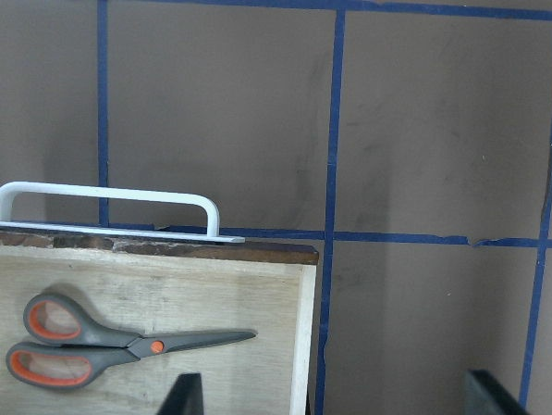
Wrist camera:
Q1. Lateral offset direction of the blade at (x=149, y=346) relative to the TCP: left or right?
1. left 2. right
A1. 1

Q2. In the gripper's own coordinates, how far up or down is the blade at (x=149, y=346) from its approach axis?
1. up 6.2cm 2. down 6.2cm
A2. 2

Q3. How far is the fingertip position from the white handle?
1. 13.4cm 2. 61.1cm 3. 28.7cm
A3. 3

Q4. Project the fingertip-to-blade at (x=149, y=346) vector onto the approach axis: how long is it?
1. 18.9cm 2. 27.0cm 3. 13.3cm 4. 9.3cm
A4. 1

